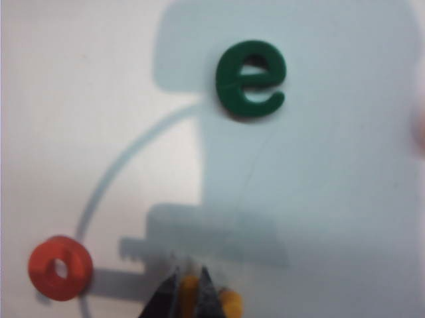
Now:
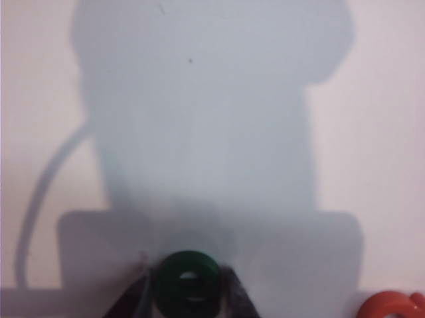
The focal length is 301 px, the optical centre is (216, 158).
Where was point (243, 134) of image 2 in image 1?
out of view
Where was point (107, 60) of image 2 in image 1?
out of view
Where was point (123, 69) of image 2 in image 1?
out of view
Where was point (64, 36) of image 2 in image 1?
out of view
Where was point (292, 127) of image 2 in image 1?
out of view
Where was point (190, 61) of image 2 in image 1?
out of view
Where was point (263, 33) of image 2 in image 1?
out of view
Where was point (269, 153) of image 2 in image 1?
out of view
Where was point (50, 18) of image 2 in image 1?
out of view
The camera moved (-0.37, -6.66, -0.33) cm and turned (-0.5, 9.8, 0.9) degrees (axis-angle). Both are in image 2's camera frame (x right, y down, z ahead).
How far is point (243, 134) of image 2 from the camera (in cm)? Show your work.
Match in image 1: out of view, so can't triangulate
Depth ≈ 9.3 cm
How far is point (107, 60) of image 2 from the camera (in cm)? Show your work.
Match in image 1: out of view, so can't triangulate
Depth ≈ 8.9 cm
